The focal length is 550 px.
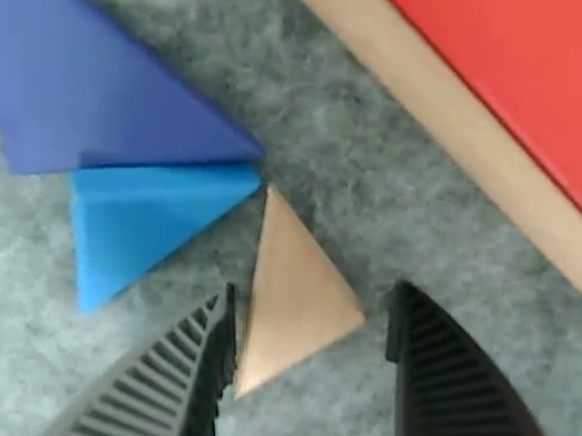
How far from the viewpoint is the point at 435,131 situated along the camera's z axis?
0.107 m

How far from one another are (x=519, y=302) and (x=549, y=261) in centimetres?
1.1

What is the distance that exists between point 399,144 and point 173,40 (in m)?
0.049

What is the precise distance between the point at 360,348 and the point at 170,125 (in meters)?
0.066

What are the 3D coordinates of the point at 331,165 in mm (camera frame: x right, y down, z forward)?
(8, -11, 115)

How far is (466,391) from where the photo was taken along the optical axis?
0.092 metres

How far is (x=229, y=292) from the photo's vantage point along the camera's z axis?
0.119 meters

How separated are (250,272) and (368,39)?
5.5 cm

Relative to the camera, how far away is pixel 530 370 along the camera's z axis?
0.422 ft

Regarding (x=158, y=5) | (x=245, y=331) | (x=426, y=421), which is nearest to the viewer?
(x=426, y=421)

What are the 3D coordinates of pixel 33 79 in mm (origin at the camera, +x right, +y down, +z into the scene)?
(-50, -27, 109)

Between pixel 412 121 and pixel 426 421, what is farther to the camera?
pixel 412 121

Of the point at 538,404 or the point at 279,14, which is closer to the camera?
the point at 279,14

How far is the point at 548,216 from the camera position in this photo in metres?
0.107

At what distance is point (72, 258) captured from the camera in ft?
0.404

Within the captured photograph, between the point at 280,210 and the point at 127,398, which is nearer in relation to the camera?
the point at 127,398

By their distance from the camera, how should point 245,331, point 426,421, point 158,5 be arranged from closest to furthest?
point 426,421
point 158,5
point 245,331

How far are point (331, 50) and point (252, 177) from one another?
0.030 m

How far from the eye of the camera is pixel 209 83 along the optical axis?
0.112 m

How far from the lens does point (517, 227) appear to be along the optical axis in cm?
11.6

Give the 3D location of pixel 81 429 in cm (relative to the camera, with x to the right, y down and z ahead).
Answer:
(-3.3, 3.3, 8.5)

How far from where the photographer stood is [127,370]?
0.319 ft

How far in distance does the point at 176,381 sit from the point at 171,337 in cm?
1.3
